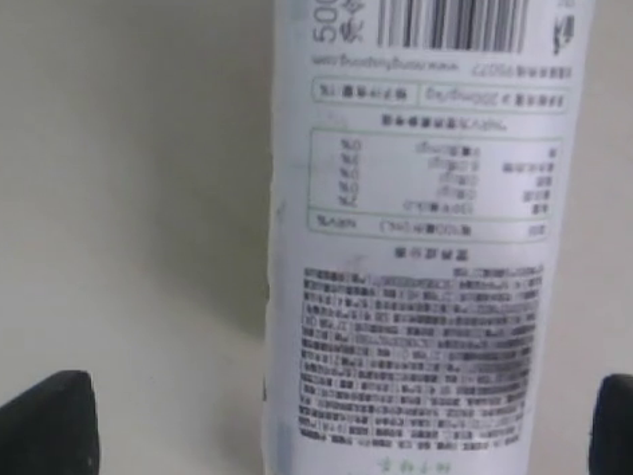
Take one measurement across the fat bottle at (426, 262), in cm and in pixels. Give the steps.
True size ≈ 5.7 cm
Edges: (269, 259), (556, 266)
Apparent size = √((556 − 269)² + (266 − 259)²) = 287 px
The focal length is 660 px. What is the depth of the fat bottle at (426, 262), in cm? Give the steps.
Depth = focal length × true size ÷ apparent size = 660 × 5.7 ÷ 287 = 13.1 cm
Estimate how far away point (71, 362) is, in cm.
19.6
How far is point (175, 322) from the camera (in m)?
0.193
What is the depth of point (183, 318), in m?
0.192
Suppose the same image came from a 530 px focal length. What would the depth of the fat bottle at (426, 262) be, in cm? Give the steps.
Depth = focal length × true size ÷ apparent size = 530 × 5.7 ÷ 287 = 10.5 cm
